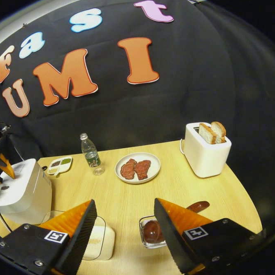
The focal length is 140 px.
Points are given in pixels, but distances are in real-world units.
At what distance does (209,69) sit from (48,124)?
104.0 cm

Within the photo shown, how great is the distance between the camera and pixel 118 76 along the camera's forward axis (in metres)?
0.594

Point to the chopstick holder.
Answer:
(150, 239)

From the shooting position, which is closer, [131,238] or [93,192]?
[131,238]

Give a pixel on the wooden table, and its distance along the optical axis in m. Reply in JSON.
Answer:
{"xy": [120, 194], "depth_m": 0.459}

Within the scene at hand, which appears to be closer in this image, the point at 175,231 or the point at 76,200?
the point at 175,231

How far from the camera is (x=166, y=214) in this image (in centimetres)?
10.2

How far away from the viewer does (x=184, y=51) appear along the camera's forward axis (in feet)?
1.740

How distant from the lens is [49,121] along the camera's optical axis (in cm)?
68.9

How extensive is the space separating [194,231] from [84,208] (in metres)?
0.109

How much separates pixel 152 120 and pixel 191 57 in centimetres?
47.5

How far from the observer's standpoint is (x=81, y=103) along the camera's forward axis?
25.64 inches

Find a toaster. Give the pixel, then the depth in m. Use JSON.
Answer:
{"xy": [206, 151], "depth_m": 0.399}

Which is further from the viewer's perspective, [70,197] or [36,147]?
[36,147]

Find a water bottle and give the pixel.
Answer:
[91, 153]

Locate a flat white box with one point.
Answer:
[100, 243]

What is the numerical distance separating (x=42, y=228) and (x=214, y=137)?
1.609 feet

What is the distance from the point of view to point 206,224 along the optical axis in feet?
0.226

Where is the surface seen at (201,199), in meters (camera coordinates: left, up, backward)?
(-0.225, -0.233, -0.368)

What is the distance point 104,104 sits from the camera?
66.6 centimetres

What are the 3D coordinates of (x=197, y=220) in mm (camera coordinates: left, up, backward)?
(-56, -79, -84)

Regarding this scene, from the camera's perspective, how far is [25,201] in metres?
0.235
